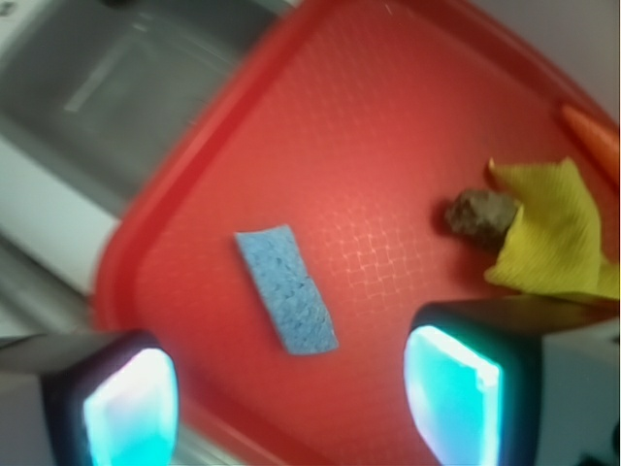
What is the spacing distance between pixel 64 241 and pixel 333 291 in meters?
0.152

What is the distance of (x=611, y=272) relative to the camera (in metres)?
0.156

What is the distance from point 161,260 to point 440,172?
0.554ft

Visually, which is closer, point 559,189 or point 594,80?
point 559,189

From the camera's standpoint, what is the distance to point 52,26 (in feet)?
0.627

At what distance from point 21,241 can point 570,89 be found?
1.181ft

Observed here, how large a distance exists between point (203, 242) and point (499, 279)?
5.99 inches

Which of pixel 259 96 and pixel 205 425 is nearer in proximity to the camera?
pixel 205 425

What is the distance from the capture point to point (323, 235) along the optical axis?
18.0 cm

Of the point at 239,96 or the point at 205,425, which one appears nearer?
the point at 205,425

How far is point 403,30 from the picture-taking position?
0.203m

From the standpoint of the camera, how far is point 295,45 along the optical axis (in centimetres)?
19.2

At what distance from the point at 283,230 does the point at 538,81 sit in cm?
20.4

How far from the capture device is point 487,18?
0.197 m

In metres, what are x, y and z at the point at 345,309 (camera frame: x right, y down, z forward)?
(0.028, 0.039, 0.174)

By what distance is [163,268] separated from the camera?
0.564ft

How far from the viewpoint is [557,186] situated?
0.152 m

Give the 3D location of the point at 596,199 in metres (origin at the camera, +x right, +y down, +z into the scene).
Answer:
(0.204, -0.026, 0.197)

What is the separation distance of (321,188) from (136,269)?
111 millimetres

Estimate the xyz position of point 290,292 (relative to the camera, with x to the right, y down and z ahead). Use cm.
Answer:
(-0.2, 2.6, 15.0)

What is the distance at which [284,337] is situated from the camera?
14.7 centimetres
